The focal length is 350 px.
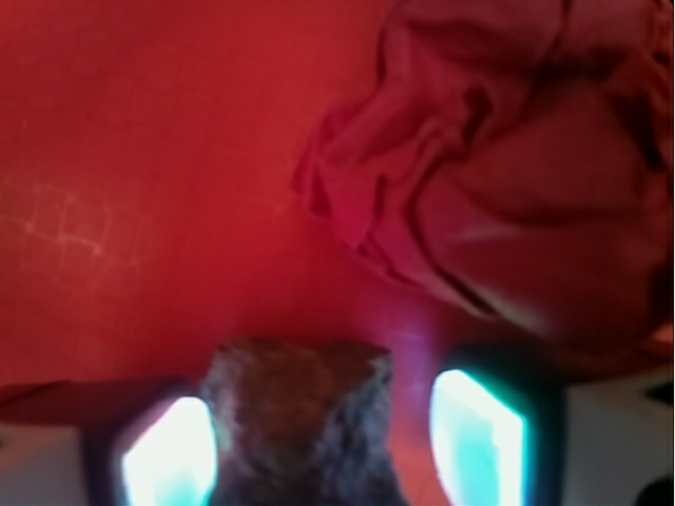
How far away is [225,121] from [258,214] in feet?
0.058

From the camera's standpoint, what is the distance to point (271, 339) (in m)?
0.061

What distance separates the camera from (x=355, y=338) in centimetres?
6.4

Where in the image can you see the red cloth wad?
(507,168)

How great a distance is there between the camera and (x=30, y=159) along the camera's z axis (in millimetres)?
64

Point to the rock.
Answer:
[301, 421]

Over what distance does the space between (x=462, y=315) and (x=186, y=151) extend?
0.190 ft

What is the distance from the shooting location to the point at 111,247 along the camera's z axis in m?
0.065

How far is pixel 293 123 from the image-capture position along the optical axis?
61mm

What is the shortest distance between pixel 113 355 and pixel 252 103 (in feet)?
0.181

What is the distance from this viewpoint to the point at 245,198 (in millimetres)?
62

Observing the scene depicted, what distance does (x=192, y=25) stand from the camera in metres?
0.060

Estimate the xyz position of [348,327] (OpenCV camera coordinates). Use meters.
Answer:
(0.005, 0.013, 0.063)

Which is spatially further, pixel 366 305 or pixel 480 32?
pixel 366 305

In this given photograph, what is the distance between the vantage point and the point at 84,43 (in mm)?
62

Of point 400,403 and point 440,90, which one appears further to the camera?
point 400,403

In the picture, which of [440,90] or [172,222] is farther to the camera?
[172,222]

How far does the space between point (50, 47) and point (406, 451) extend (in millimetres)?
105

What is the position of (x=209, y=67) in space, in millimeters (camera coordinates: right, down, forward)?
(-20, -34, 61)
